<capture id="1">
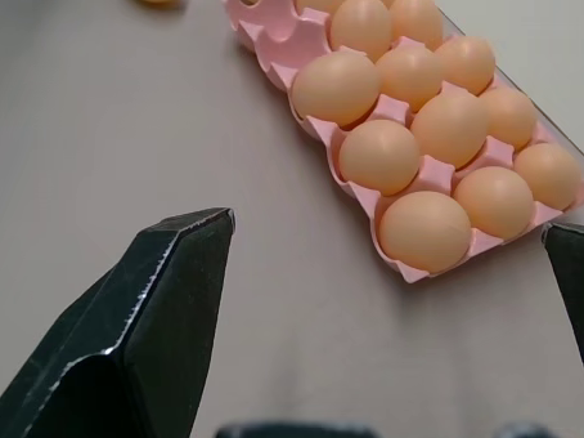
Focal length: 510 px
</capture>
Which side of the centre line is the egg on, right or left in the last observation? Right.
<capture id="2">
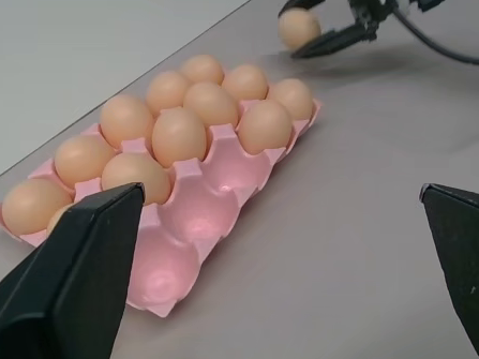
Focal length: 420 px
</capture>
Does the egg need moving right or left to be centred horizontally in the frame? Right.
